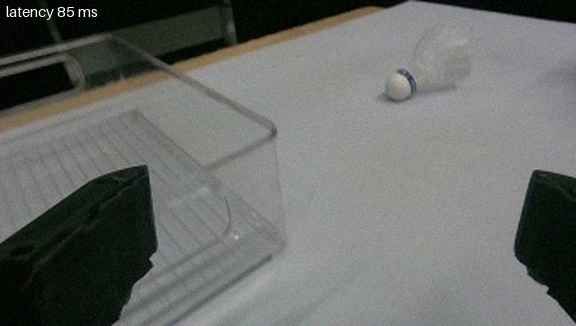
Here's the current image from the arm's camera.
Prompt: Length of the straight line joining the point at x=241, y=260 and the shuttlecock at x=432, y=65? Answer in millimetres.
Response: roughly 260 millimetres

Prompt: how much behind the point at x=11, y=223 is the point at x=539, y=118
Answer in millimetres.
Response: My estimate is 58 millimetres.

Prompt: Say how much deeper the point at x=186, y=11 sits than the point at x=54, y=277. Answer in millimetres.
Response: 1693 millimetres.

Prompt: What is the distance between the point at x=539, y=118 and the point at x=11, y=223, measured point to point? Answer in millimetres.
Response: Around 416 millimetres, point to point.

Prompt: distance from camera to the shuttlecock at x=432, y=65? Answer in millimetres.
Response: 342 millimetres from the camera.

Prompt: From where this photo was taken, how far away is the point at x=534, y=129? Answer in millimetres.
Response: I'd say 296 millimetres.

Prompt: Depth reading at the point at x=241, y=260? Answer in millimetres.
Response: Roughly 195 millimetres.

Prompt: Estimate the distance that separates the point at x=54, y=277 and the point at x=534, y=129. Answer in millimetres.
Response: Just about 341 millimetres.

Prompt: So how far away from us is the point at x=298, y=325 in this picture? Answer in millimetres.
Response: 176 millimetres, roughly.

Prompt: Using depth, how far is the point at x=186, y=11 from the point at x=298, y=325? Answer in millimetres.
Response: My estimate is 1829 millimetres.

